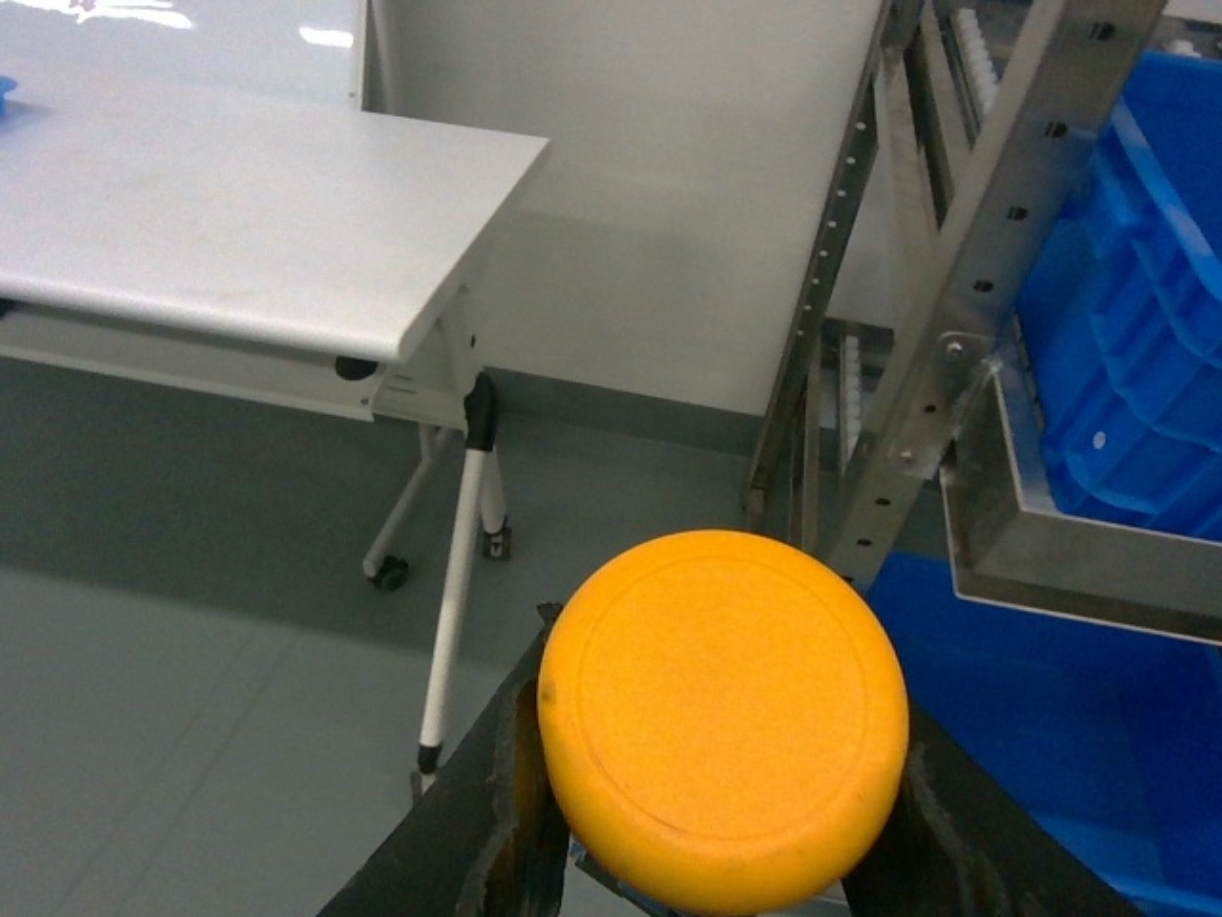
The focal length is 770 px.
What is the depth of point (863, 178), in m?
1.028
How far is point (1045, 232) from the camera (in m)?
0.461
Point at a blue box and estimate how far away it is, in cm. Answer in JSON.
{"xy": [1121, 295], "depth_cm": 42.2}
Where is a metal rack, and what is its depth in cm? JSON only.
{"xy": [982, 182], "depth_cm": 45.7}
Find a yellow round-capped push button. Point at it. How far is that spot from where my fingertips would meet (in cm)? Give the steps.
Where the fingertips would meet: at (689, 650), depth: about 10.1 cm
Yellow round-capped push button: at (722, 702), depth: about 7.1 cm
Ahead = object depth - fingertip depth = 7.1 - 10.1 = -3.0 cm
Right of the fingertips: about 0.0 cm
Down from the fingertips: about -0.2 cm
Straight-line distance = sqrt(ahead^2 + right^2 + down^2) = sqrt((-3.0)^2 + 0.0^2 + (-0.2)^2) = 3.0 cm
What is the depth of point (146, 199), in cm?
72.3
